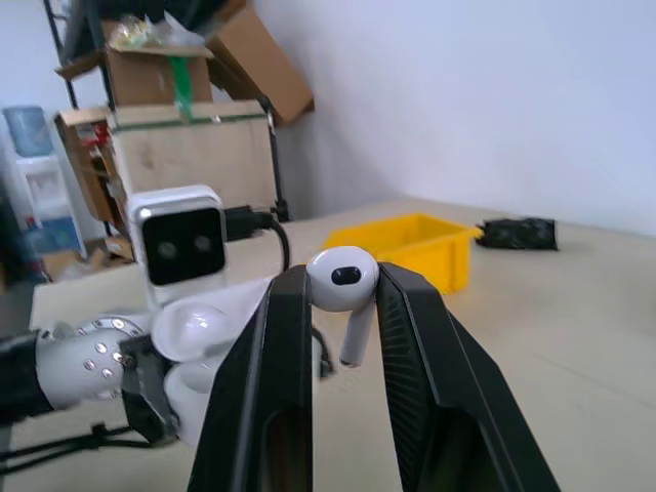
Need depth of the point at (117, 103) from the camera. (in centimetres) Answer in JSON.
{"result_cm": 97.8}
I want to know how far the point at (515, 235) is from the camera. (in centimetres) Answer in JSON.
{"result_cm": 61.5}
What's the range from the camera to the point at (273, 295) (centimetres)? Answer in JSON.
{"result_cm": 7.8}
